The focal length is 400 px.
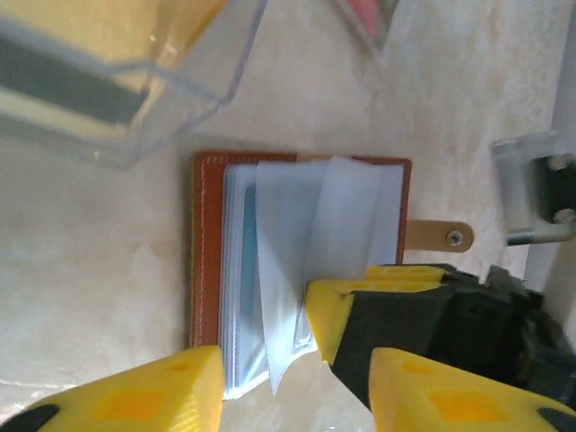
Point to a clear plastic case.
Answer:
(129, 88)

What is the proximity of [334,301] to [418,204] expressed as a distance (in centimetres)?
15.5

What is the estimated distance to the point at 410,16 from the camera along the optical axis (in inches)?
9.65

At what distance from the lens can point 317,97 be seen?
0.19 m

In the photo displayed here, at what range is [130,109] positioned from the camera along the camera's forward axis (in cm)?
10.9

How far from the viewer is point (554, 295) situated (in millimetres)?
146

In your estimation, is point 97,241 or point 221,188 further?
point 221,188

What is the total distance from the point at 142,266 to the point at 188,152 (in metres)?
0.04

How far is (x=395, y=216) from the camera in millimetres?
243

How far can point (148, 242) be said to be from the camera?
136mm

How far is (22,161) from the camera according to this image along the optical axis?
106mm

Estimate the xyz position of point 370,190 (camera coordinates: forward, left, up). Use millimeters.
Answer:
(201, -42, 13)

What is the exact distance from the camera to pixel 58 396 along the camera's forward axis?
0.220 feet

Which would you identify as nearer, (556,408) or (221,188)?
(556,408)

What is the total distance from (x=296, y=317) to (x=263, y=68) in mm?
111

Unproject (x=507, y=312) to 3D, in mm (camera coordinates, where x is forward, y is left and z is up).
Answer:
(140, -79, -35)

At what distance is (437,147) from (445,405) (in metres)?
0.26
